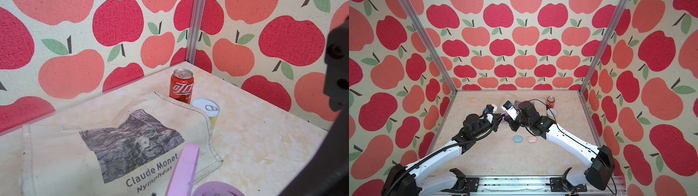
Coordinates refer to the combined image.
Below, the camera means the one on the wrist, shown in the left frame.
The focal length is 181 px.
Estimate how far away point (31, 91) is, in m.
0.475
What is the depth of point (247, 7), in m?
0.654
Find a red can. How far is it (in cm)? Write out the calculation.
Position in the image: (181, 86)
Opposite edges: (179, 100), (184, 69)
Apparent span = sqrt((184 - 179)^2 + (100 - 69)^2) = 31 px
Real span ≈ 8.3 cm
Depth = focal length * real span / apparent span = 181 * 8.3 / 31 = 48.5 cm
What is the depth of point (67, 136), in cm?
36.3
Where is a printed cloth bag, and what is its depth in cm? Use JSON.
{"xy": [77, 167], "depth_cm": 27.3}
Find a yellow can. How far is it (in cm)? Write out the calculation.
Position in the image: (206, 110)
Opposite edges: (199, 98), (217, 118)
Apparent span = sqrt((217 - 199)^2 + (118 - 98)^2) = 27 px
Real span ≈ 7.5 cm
Depth = focal length * real span / apparent span = 181 * 7.5 / 27 = 50.3 cm
